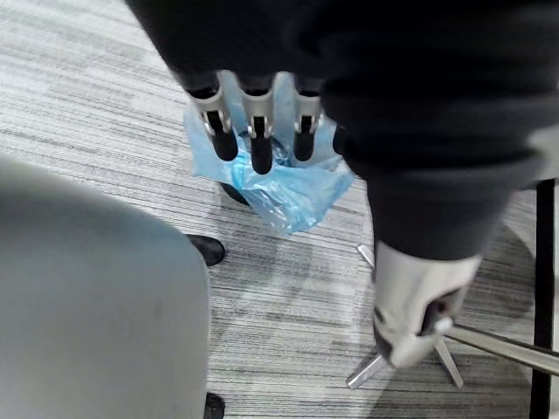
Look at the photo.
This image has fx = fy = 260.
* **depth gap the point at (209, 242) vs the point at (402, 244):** 18.0 inches
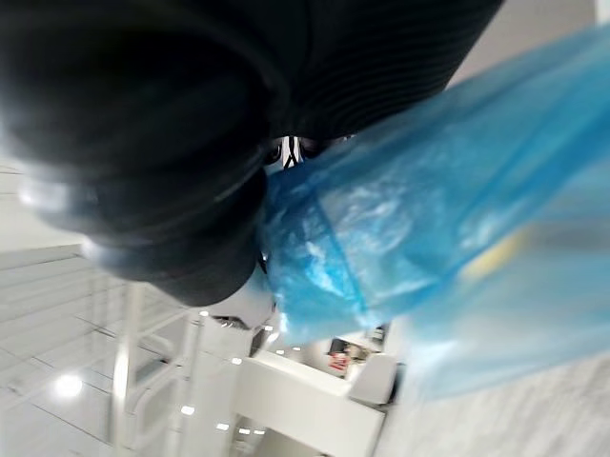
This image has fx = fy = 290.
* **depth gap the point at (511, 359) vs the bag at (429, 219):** 1.8 inches
